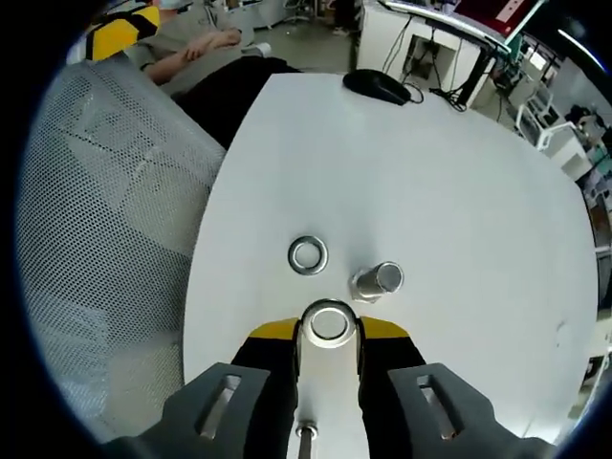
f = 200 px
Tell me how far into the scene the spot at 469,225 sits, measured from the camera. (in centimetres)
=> 19.4 cm
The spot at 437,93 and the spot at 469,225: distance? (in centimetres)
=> 29.8 cm
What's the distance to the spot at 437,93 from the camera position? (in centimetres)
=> 29.3 cm
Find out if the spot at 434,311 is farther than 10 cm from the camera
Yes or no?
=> yes
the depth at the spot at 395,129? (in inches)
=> 9.5 in
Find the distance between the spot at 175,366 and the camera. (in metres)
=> 0.157 m
